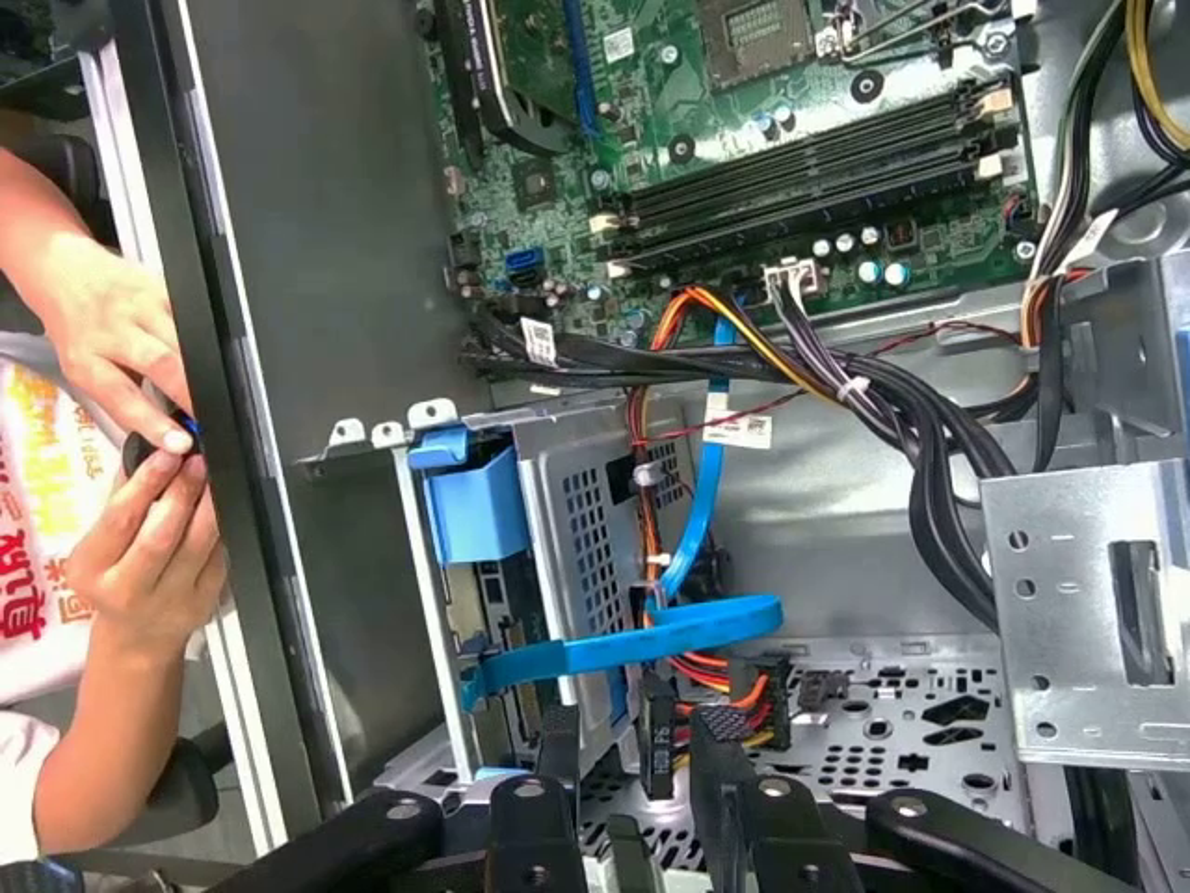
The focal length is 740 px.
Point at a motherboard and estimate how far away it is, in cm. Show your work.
Position in the image: (642, 149)
Opposite edges: (445, 173), (1031, 173)
Apparent size = 1031 - 445 = 586 px
Actual size: about 24.9 cm
Depth = focal length * actual size / apparent size = 740 * 24.9 / 586 = 31.4 cm
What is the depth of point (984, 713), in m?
0.26
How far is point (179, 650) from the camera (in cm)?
51.7
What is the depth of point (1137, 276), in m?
0.14
